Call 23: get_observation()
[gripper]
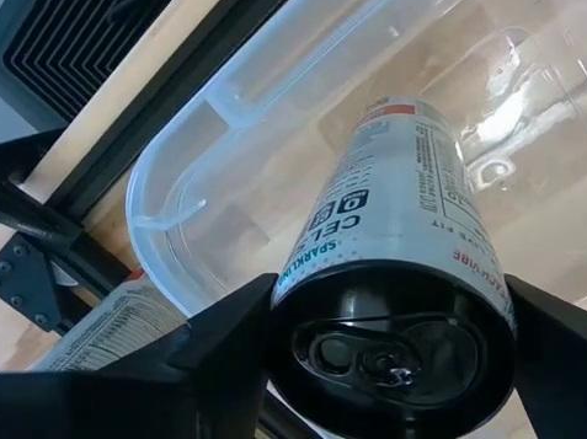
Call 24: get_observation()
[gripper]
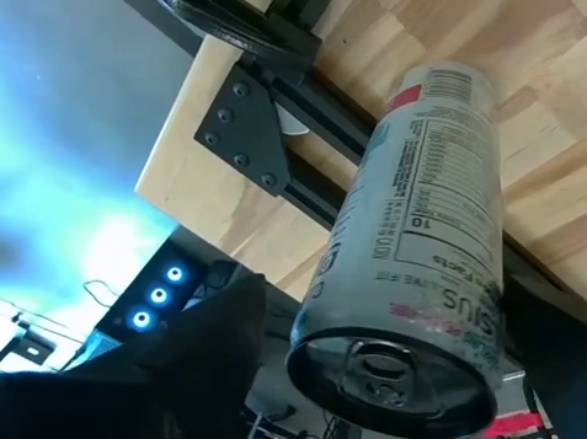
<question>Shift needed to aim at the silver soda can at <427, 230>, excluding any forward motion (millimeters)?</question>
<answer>Right: 11 mm; up: 16 mm.</answer>
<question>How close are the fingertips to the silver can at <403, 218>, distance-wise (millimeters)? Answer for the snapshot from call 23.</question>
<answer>Roughly 29 mm.</answer>
